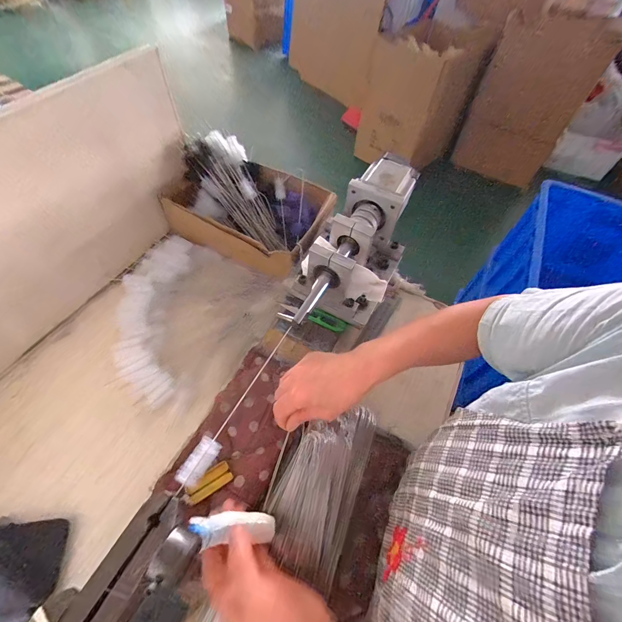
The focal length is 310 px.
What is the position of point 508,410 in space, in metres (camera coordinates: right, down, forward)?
(0.158, 0.080, 0.246)

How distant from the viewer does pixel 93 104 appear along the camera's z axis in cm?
41.8

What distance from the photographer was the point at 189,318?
52.1cm

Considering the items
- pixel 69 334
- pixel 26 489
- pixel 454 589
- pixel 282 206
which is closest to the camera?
pixel 454 589

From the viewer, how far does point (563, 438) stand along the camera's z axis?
0.639ft

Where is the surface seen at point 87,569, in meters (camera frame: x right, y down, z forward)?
(-0.229, 0.265, 0.313)

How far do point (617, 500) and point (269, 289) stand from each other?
485mm

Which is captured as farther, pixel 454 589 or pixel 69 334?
pixel 69 334

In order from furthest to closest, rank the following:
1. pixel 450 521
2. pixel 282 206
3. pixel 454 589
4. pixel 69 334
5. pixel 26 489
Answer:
pixel 282 206
pixel 69 334
pixel 26 489
pixel 450 521
pixel 454 589

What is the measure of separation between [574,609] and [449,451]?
0.12 metres

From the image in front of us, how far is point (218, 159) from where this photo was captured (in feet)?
1.90

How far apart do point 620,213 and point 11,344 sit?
50.86 inches

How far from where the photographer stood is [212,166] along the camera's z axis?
1.870 feet

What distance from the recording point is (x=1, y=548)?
1.118 feet

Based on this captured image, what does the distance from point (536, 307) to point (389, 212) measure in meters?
0.25

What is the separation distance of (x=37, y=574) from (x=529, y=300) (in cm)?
59.0

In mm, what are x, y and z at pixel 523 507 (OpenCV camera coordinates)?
(129, 120, 187)

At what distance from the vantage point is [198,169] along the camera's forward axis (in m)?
0.56

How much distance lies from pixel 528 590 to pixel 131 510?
1.257ft

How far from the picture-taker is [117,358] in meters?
0.45

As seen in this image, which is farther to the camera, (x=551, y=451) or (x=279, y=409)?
(x=279, y=409)

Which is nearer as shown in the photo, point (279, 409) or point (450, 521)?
point (450, 521)

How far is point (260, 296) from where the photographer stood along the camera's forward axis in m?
0.56
